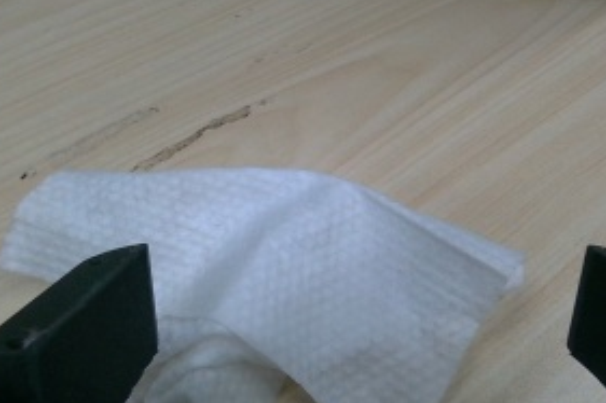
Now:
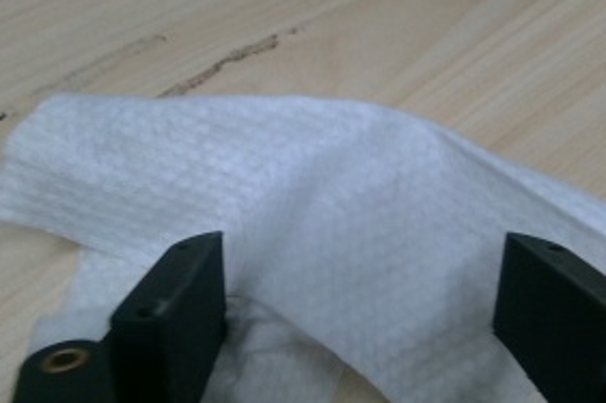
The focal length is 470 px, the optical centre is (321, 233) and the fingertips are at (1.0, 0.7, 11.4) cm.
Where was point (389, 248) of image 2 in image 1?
[323, 282]
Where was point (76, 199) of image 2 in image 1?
[69, 252]
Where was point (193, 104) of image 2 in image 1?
[167, 176]
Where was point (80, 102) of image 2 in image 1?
[78, 176]
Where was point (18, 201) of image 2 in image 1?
[23, 255]
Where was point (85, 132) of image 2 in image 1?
[80, 199]
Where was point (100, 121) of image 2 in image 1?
[93, 190]
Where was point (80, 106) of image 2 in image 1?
[78, 179]
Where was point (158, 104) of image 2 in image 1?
[140, 176]
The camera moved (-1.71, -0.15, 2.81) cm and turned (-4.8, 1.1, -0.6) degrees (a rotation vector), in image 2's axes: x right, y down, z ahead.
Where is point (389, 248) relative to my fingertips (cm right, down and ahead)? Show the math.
In image 1: (323, 282)
Lens distortion: small
Without the rotation = (323, 282) rotated by (4.8, -1.1, 0.6) degrees = (314, 242)
Parallax in x = 314 - 389 = -75 px
Pixels from centre = 314 - 321 = -7 px
Depth = (focal length * move right - pixels from centre * move ahead) / parallax = (470 * (-1.71) - (-7) * 2.81) / (-75) = (-803.7 - (-19.67)) / (-75) = -784.03 / (-75) = 10.5 cm
Right of the camera = (x - centre x) * depth / focal length = (389 - 321) * 10.5 / 470 = 1.5 cm
Down from the camera = (y - centre y) * depth / focal length = (248 - 233) * 10.5 / 470 = 0.3 cm
From the fingertips = (right, down, depth) - fingertips = (1.5, 0.3, 10.5) - (1.0, 0.7, 11.4) = (0.5, -0.4, -0.9) cm
Between the fingers? yes
